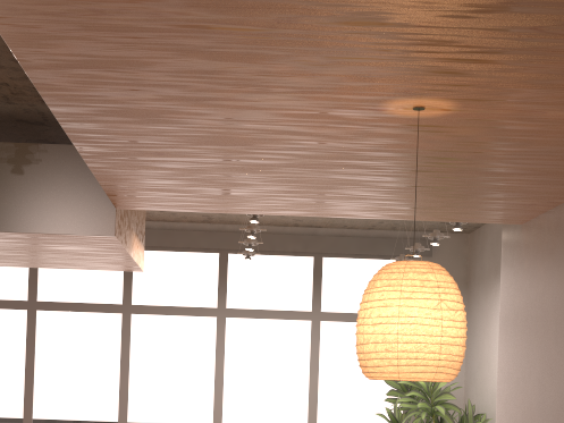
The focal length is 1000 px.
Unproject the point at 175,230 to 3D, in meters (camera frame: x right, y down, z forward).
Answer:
(-1.14, 0.21, 10.80)

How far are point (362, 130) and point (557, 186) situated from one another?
59.2 inches

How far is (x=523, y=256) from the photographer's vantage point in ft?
21.1

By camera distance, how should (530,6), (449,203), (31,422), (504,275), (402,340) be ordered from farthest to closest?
(31,422), (504,275), (449,203), (402,340), (530,6)

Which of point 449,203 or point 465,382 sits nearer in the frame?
point 449,203

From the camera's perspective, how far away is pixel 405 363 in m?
3.57

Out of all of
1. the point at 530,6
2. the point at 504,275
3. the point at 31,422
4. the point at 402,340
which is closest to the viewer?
the point at 530,6

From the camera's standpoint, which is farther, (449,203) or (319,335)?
(319,335)

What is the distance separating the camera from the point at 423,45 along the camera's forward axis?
10.6 ft

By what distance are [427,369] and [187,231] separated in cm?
740

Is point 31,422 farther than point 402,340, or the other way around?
point 31,422

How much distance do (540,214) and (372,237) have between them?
484 cm

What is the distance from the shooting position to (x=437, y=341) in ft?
11.7

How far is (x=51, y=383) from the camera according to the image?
34.5 feet

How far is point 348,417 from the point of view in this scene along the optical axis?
1062cm

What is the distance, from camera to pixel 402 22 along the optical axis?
303 cm

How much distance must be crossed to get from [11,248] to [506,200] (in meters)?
3.54

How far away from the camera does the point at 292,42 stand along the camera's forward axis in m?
3.23

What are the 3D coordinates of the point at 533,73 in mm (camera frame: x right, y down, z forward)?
(830, -446, 3470)

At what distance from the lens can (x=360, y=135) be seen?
14.3ft

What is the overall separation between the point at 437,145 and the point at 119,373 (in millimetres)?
6824

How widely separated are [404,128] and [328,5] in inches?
54.5

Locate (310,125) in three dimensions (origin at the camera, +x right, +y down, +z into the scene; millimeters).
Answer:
(114, -345, 4214)
